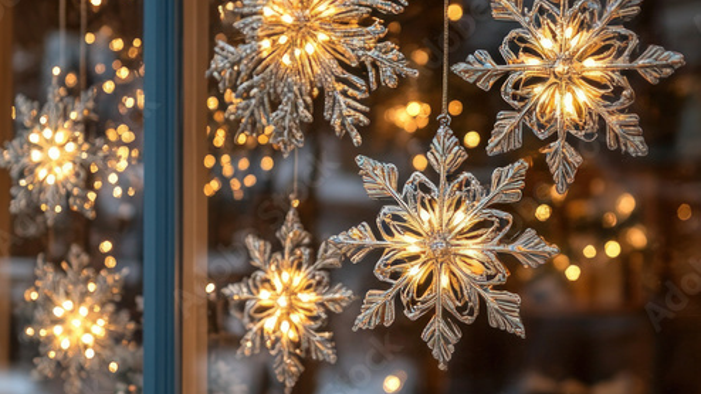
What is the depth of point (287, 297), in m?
2.592
